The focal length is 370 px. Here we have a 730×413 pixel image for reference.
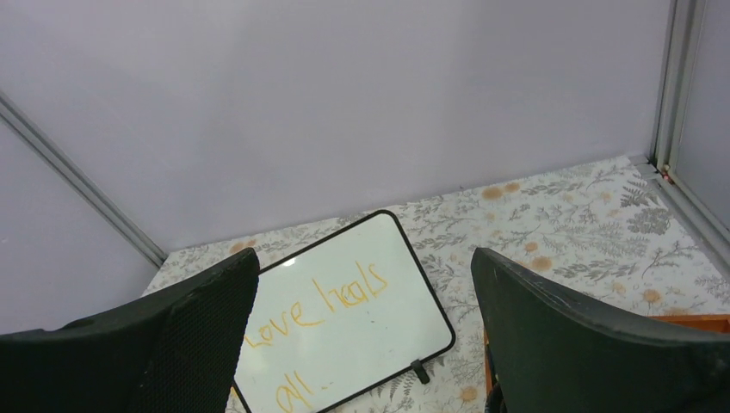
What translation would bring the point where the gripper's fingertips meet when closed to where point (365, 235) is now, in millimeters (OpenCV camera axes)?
(-4, 14, 344)

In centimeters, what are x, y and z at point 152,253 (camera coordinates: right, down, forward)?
(-58.3, 11.5, 99.8)

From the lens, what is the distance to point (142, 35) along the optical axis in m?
0.634

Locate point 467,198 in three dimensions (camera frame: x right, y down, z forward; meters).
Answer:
(0.202, -0.026, 0.760)

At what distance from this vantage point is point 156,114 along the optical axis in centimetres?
73.4

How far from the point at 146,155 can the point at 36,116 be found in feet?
0.727

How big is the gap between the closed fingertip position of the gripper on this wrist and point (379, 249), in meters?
0.346

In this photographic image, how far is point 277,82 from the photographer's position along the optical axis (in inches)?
26.39

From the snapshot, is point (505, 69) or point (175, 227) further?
point (175, 227)

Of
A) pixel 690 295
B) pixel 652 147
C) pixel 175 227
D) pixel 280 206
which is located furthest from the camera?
pixel 175 227

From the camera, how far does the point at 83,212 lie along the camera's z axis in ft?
2.829

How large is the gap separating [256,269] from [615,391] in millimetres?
121

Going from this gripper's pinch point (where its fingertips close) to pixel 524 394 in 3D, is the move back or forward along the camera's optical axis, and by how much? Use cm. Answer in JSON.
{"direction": "back", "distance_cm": 4.7}

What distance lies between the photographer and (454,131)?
0.704 meters

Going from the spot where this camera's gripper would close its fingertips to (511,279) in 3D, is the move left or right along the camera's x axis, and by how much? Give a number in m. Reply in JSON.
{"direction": "right", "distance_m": 0.044}

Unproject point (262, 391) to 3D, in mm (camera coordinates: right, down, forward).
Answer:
(-143, 242, 496)

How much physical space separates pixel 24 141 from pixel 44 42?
9.54 inches

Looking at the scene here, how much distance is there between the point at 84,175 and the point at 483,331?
922 mm

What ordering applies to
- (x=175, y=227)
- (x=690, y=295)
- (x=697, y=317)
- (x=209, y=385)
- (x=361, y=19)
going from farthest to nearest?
(x=175, y=227) → (x=361, y=19) → (x=690, y=295) → (x=697, y=317) → (x=209, y=385)

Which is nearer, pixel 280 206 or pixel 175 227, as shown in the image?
pixel 280 206

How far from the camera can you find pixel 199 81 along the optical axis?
26.81 inches

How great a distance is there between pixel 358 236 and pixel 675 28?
0.563m

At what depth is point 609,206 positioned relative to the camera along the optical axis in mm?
620

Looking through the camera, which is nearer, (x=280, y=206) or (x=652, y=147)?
(x=652, y=147)

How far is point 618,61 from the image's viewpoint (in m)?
0.598

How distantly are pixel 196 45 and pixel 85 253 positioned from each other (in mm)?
564

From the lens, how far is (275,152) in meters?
0.772
